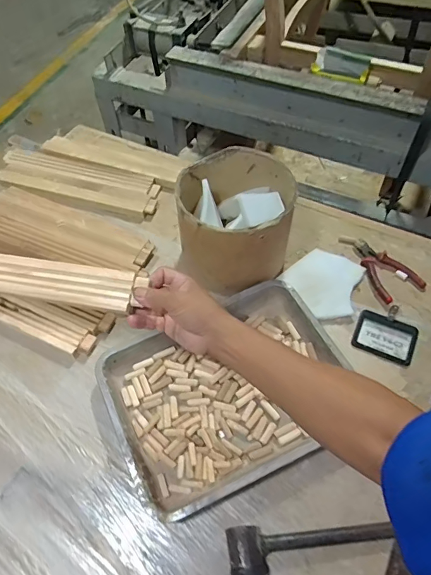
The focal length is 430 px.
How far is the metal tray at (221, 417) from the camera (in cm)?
72.7
